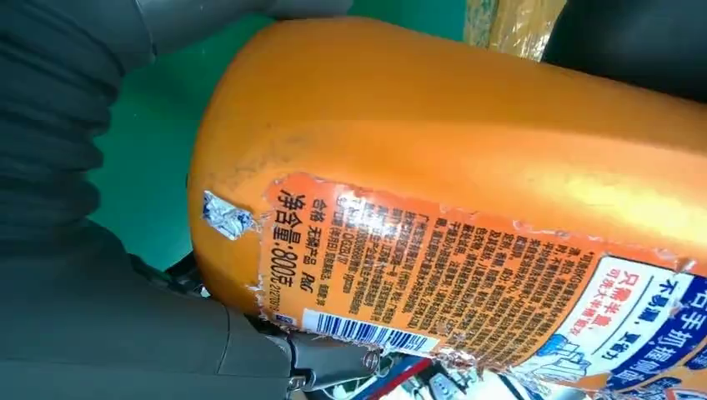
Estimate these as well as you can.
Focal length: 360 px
The range from the camera to the point at (355, 178) is 0.070 metres.
The range from the camera to the point at (417, 175) is 0.070 metres.
The range from the camera to the point at (378, 168) is 0.070 metres.
Going straight from the point at (355, 178) to the point at (378, 168) covers 0.005 metres.
